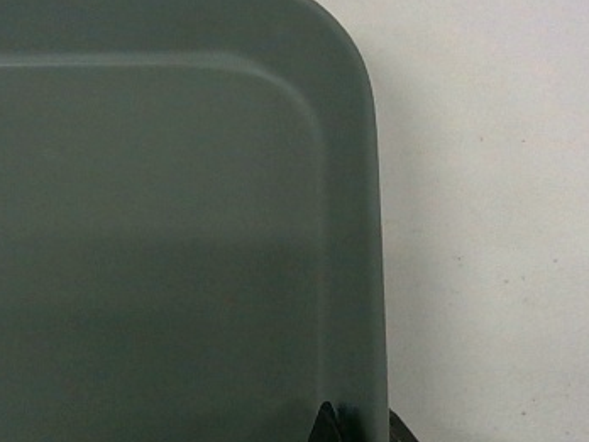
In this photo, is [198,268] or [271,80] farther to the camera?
[271,80]

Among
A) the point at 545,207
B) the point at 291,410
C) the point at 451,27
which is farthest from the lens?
the point at 451,27

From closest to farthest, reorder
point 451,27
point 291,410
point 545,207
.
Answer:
point 291,410
point 545,207
point 451,27

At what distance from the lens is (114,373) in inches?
4.26

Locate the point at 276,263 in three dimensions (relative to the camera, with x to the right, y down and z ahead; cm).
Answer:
(-0.3, 0.8, 12.0)

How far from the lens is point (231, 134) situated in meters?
0.135

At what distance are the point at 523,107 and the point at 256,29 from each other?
0.188 ft

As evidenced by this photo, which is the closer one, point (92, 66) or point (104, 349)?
point (104, 349)

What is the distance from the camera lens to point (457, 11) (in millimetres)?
158

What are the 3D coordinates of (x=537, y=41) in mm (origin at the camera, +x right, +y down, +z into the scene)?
(53, -39, 152)

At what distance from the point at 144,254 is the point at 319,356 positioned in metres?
0.036

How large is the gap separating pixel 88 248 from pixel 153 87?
1.58 inches

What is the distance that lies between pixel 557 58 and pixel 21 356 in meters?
0.123

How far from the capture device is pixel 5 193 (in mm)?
126

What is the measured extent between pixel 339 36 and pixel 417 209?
36 mm

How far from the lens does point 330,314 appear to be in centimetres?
11.5

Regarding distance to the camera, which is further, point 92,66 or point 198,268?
point 92,66

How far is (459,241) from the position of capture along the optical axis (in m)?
0.126

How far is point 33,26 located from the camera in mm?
145

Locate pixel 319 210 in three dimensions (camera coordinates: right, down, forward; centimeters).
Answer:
(0.4, -0.2, 12.8)

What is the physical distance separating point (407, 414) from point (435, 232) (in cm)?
3.6

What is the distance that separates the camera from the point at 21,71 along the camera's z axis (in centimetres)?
14.7

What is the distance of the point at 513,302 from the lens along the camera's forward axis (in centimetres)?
11.8
